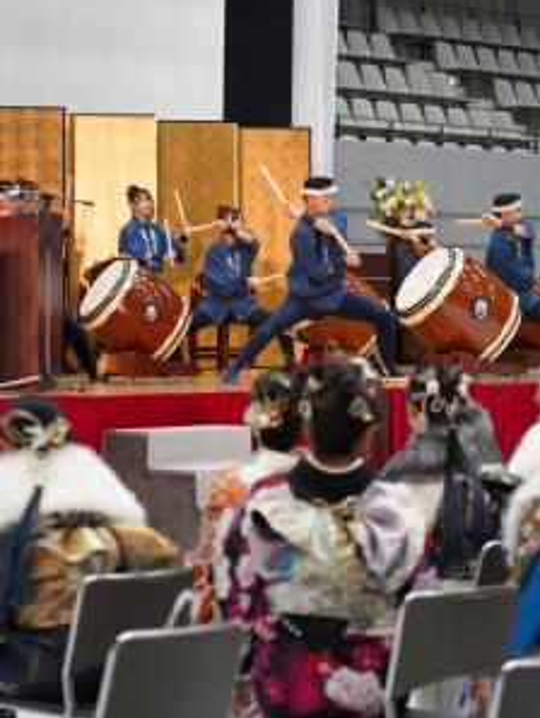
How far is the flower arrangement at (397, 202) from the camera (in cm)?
1199.2
